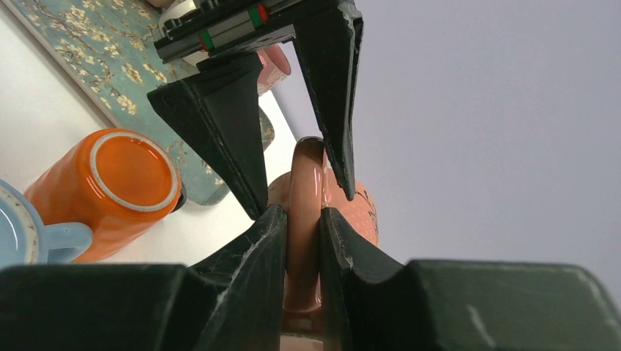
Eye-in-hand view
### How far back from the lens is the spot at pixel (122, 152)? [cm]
About 24.1 cm.

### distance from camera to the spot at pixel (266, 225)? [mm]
About 112 mm.

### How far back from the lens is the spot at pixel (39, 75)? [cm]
About 30.2 cm.

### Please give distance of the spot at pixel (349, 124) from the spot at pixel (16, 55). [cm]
About 34.1 cm.

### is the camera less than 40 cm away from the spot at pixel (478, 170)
No.

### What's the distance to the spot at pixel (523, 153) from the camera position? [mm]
About 550 mm.

